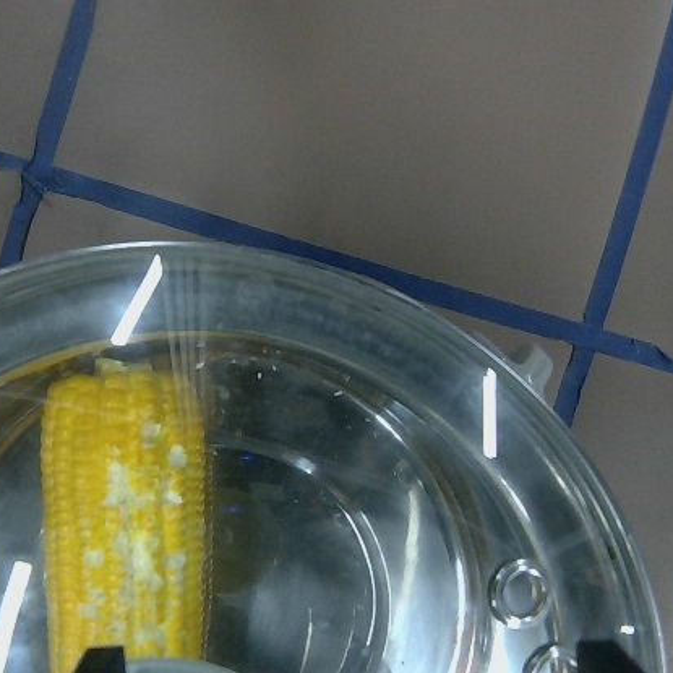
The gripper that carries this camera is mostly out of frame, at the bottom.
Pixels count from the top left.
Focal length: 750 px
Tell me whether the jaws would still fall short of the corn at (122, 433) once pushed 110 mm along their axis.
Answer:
No
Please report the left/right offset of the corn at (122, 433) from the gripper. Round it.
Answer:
6 cm to the left
